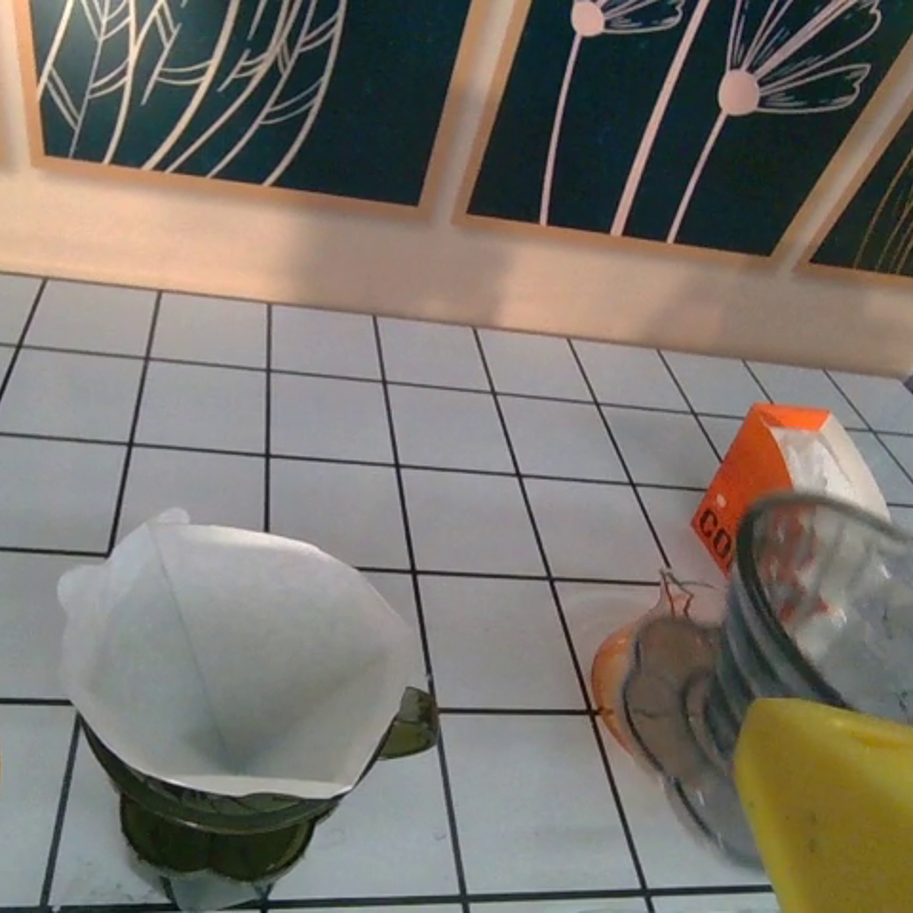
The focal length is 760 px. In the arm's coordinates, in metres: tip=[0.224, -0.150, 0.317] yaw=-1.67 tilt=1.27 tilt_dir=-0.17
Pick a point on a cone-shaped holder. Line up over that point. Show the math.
Cone-shaped holder: pixel (198, 818)
Going straight down, the gripper lands: below the image
Error right in the image ≈ -0.018 m
Error up in the image ≈ 0.038 m
Image right, in the arm's axes = (cos(yaw), sin(yaw)) = (cos(-1.67), sin(-1.67)) = (-0.099, -0.995)
Image up, in the arm's axes = (-sin(yaw), cos(yaw)) = (0.995, -0.099)
Move = error right × image right + error up × image up = -0.018 × (-0.099, -0.995) + 0.038 × (0.995, -0.099) = (0.040, 0.014) m
Target = tip + move = (0.224, -0.150) + (0.040, 0.014) = (0.264, -0.136) m
Length of the move = √(0.040² + 0.014²) = 0.042 m
Lined up already (within 0.02 m)? 0.042 ≥ 0.02, so no
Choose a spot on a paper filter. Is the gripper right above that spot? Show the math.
Paper filter: pixel (236, 657)
Going straight down, the gripper lands: below the image
Error right in the image ≈ -0.013 m
Error up in the image ≈ 0.106 m
Image right, in the arm's axes = (cos(yaw), sin(yaw)) = (cos(-1.67), sin(-1.67)) = (-0.099, -0.995)
Image up, in the arm's axes = (-sin(yaw), cos(yaw)) = (0.995, -0.099)
Move = error right × image right + error up × image up = -0.013 × (-0.099, -0.995) + 0.106 × (0.995, -0.099) = (0.107, 0.002) m
Target = tip + move = (0.224, -0.150) + (0.107, 0.002) = (0.331, -0.148) m
Length of the move = √(0.107² + 0.002²) = 0.107 m
Lined up (within 0.02 m)? 0.107 ≥ 0.02, so no
